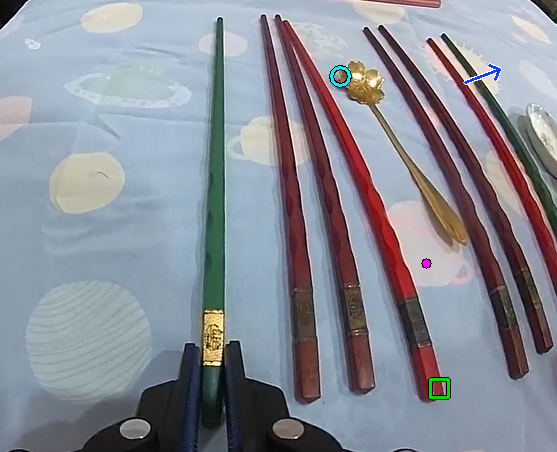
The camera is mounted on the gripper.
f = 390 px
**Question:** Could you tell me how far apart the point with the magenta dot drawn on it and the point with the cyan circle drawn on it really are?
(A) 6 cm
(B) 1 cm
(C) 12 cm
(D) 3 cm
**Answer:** C

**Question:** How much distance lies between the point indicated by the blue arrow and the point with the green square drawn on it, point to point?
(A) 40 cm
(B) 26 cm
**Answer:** B

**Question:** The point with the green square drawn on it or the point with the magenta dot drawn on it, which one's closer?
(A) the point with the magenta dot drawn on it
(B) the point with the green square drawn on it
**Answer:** B

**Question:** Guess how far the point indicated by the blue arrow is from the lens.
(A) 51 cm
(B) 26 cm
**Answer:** B

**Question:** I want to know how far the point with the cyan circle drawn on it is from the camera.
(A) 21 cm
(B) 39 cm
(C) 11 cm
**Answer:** A

